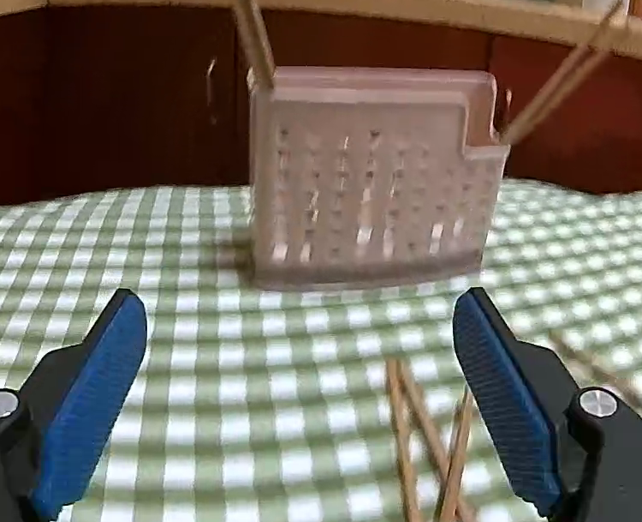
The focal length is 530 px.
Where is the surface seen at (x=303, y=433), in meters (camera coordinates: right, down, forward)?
(-0.009, 0.092, 0.271)

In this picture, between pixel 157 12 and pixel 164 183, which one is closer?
pixel 157 12

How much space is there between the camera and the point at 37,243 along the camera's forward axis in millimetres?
398

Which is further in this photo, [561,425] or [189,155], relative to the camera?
[189,155]

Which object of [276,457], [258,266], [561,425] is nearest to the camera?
[561,425]

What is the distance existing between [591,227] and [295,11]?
481 millimetres

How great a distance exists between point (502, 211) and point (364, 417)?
0.306m

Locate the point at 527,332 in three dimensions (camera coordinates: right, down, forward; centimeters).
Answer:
(14.4, 5.4, 35.1)

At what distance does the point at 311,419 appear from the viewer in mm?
280

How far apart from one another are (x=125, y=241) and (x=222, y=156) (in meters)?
0.426

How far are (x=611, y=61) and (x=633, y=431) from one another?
2.352 feet

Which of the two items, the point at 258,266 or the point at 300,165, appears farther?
the point at 258,266

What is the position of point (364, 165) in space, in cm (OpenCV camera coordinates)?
(2.8, -6.0, 33.1)

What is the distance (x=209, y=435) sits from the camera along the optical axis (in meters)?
0.265

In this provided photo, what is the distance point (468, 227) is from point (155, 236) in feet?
0.828

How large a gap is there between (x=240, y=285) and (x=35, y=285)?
15.5 cm

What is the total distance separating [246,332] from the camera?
33.8 centimetres

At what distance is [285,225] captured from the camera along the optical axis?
0.349 metres

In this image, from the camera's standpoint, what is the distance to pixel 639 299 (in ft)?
1.248

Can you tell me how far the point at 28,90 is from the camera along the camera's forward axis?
0.754 meters

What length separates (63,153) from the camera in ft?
2.886

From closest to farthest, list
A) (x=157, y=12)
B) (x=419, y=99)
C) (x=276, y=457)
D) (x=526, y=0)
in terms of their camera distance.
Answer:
(x=276, y=457) → (x=419, y=99) → (x=157, y=12) → (x=526, y=0)

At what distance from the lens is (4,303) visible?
329 mm
